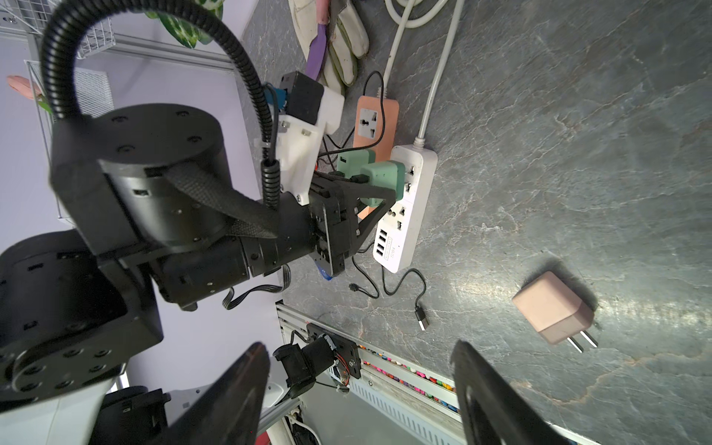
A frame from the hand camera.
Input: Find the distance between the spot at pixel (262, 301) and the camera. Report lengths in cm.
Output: 80.9 cm
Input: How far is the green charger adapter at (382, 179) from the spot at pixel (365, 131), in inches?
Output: 4.1 in
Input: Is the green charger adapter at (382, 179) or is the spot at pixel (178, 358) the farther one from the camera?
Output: the spot at pixel (178, 358)
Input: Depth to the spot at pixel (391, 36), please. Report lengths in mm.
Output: 321 mm
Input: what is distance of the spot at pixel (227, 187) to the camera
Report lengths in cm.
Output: 12.5 cm
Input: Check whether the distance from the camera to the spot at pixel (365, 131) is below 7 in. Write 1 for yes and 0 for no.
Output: 0
